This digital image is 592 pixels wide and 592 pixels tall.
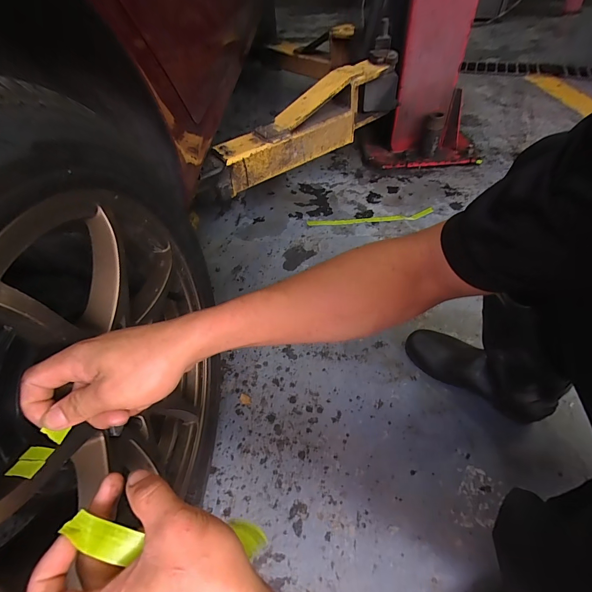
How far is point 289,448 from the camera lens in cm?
59.1

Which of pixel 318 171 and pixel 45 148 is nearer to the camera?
pixel 45 148

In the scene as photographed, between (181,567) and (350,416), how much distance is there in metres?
0.471

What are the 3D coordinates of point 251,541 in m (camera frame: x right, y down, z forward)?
(-0.035, 0.188, 0.250)

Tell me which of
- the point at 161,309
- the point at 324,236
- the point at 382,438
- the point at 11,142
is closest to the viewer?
the point at 11,142

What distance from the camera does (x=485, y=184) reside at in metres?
1.033

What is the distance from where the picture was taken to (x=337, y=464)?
0.567 m

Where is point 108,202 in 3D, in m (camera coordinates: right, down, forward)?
(-0.195, -0.098, 0.338)

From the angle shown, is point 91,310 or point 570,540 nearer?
point 570,540

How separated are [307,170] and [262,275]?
488 millimetres

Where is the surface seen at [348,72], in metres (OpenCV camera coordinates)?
(0.139, -0.591, 0.863)

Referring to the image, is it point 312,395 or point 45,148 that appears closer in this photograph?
point 45,148

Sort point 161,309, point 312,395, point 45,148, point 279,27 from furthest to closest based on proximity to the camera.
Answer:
point 279,27, point 312,395, point 161,309, point 45,148

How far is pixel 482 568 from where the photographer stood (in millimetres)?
470

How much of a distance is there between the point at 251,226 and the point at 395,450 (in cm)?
71.6

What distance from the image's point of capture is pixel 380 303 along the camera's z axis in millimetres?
301

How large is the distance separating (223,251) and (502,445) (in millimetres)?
781

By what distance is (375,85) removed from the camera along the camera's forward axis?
3.053 feet

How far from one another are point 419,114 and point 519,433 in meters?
0.961

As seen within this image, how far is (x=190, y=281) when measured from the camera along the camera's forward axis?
0.528m

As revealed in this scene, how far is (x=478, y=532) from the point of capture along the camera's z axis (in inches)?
19.50

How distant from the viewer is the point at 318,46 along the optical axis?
4.254 ft

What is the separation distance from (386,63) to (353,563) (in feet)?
3.726
